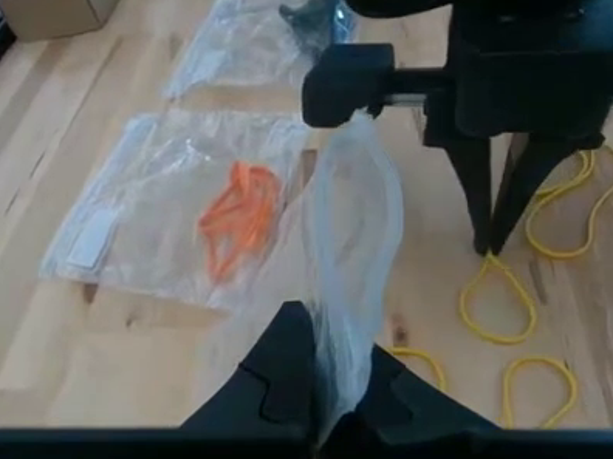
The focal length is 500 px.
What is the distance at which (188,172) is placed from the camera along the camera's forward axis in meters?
0.352

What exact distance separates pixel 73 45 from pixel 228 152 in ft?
0.915

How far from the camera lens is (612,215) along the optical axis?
28.3cm

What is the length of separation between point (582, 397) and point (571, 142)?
0.364ft

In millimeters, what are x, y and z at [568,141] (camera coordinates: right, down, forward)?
(113, -38, 229)

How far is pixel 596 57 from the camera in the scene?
16.8 cm

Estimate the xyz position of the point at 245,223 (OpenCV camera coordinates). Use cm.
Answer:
(-3.9, -0.4, 31.3)

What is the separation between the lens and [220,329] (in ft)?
0.890

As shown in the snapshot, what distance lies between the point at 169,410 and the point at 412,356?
0.407ft

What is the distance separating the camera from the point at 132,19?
52.0 centimetres

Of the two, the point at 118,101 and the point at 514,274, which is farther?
the point at 118,101

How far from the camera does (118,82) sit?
1.470ft

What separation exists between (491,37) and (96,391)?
247 mm

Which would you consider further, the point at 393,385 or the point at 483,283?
the point at 483,283

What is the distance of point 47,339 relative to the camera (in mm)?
283

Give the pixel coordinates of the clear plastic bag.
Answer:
[350,238]

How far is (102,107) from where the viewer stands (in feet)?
1.398

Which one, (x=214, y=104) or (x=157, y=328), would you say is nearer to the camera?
(x=157, y=328)
